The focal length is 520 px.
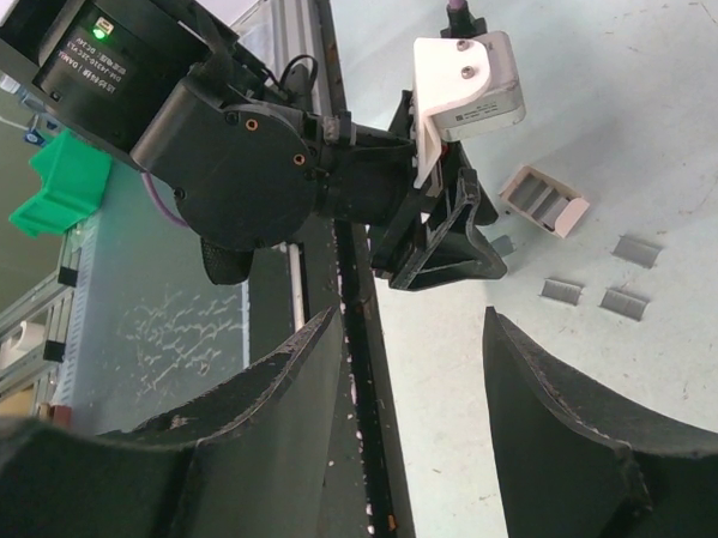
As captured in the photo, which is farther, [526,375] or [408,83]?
[408,83]

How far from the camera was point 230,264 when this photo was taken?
246mm

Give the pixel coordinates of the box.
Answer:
[544, 199]

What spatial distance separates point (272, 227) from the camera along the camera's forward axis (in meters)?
0.22

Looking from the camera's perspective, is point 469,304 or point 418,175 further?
point 469,304

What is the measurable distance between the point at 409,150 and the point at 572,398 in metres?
0.22

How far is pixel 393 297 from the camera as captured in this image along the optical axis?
1.407ft

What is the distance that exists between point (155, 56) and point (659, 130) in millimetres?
306

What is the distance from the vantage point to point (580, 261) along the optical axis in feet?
1.09

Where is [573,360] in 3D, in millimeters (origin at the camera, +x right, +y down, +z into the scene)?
(136, 58, 316)

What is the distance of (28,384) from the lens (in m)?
0.82

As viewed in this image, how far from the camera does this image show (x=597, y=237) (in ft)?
1.09

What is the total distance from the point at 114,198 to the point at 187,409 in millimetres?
861

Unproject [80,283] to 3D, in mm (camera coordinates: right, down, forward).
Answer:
(-415, 22, 822)

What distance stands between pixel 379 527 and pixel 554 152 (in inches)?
11.88

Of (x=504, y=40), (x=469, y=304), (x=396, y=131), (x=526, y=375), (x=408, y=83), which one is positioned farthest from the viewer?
(x=408, y=83)

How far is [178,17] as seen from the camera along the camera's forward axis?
24.8 centimetres

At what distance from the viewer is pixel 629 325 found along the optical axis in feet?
0.98
